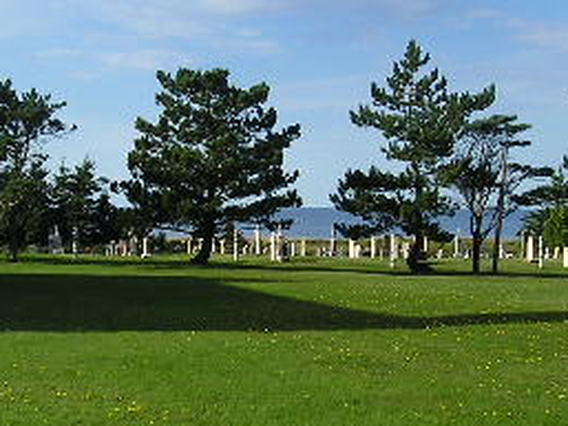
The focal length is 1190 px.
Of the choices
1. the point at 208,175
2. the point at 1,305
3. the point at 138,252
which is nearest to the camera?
the point at 1,305

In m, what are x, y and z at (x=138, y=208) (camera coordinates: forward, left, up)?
(42.10, 5.21, 0.15)

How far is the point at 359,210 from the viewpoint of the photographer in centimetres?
4011

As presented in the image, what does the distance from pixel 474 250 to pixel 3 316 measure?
24749 millimetres

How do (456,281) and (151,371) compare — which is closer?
(151,371)

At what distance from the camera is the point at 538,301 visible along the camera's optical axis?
24083mm

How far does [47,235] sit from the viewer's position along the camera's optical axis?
49140 mm

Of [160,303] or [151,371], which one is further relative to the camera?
[160,303]

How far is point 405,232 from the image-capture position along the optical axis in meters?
40.3

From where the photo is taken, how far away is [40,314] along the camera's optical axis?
1870 cm

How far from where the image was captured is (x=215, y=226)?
41.9 metres

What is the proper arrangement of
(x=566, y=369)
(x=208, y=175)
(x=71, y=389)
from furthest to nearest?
1. (x=208, y=175)
2. (x=566, y=369)
3. (x=71, y=389)

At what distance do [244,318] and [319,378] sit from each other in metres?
6.76

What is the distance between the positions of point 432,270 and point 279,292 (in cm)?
1586

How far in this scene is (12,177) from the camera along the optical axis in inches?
1616

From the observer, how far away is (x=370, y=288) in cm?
2789

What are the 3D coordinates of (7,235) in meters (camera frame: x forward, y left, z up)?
(42.14, 9.94, -0.80)

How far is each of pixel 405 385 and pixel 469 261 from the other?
37160mm

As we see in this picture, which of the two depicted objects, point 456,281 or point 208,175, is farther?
point 208,175

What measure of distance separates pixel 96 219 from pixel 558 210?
59.2ft

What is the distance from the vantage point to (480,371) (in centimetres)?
1286

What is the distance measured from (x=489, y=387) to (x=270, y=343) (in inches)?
161

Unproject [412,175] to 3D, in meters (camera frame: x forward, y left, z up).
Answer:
(39.60, -4.20, 1.24)
